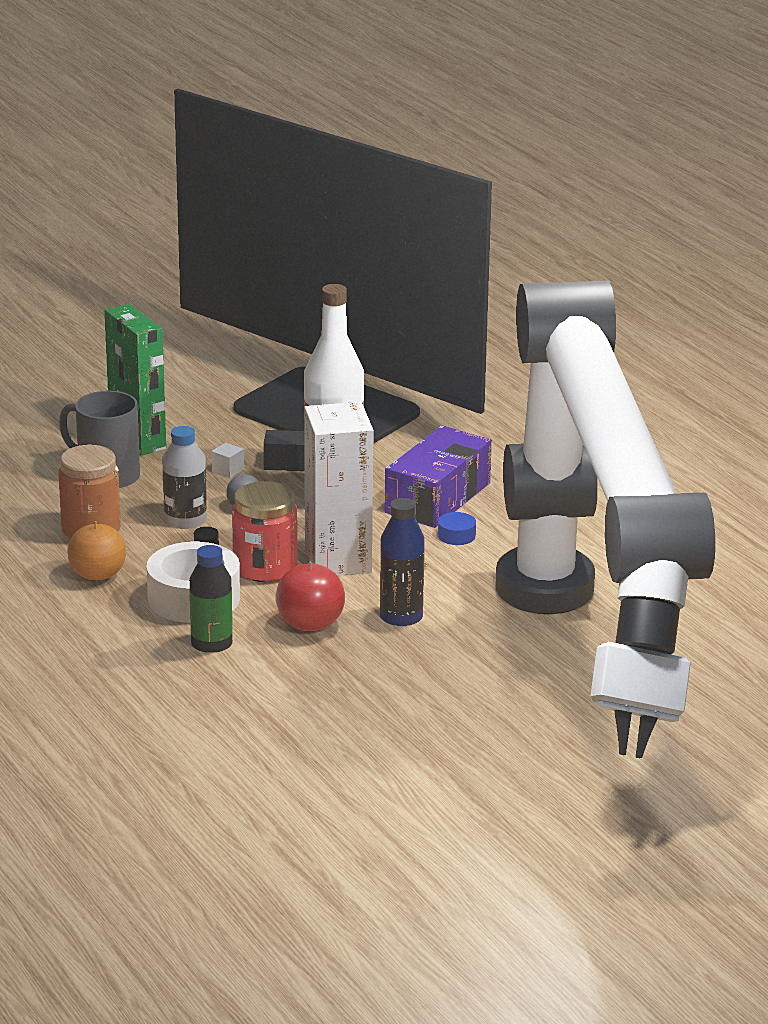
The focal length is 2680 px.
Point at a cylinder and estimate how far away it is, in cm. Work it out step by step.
Pixel: (457, 528)
Edge pixels: (438, 528), (475, 528)
Span in pixels = 475 - 438 = 37 px
Physical span ~ 4.7 cm
Depth = focal length * physical span / span in pixels = 2680 * 4.7 / 37 = 340.4 cm
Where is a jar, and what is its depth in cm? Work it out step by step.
Pixel: (88, 488)
Edge pixels: (87, 445), (91, 523)
Span in pixels = sqrt((91 - 87)**2 + (523 - 445)**2) = 78 px
Physical span ~ 9.9 cm
Depth = focal length * physical span / span in pixels = 2680 * 9.9 / 78 = 340.2 cm
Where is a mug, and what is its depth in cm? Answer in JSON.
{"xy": [107, 429], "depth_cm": 345.4}
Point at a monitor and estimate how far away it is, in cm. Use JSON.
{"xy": [333, 226], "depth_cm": 354.9}
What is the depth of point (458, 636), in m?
3.189
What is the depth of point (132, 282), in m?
4.066
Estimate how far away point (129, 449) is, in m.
3.484
